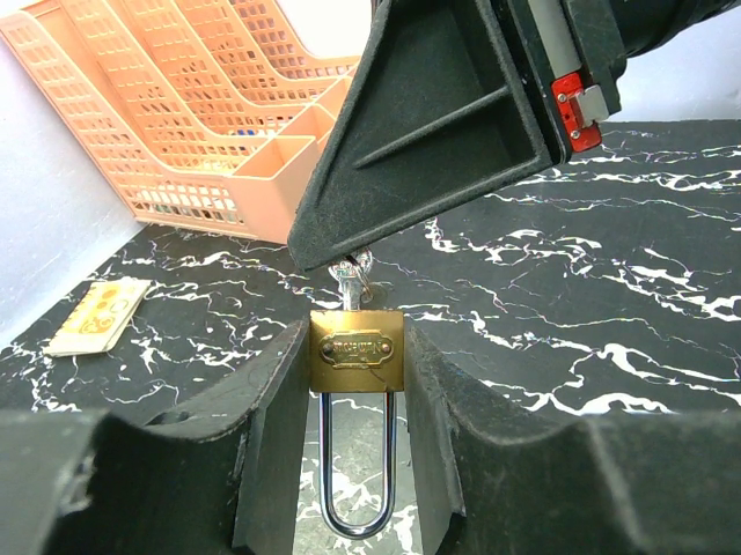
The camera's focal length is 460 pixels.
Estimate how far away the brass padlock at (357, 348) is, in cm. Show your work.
Real size: about 2.5 cm
Edge pixels: (357, 311), (357, 392)
Apparent size = 392 - 311 = 81 px
Depth = focal length * real size / apparent size = 460 * 2.5 / 81 = 14.2 cm
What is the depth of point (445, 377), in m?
0.099
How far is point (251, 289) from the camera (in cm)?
47.2
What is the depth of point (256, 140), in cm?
54.4
